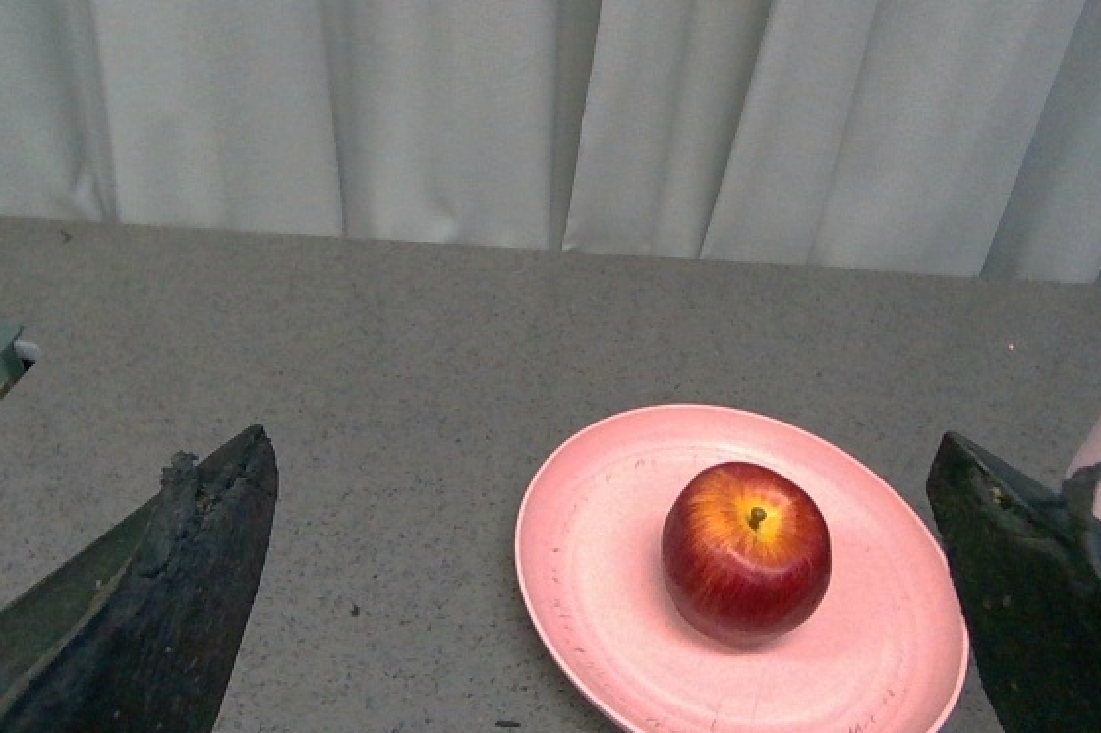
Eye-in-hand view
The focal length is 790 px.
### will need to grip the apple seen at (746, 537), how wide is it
0.076 meters

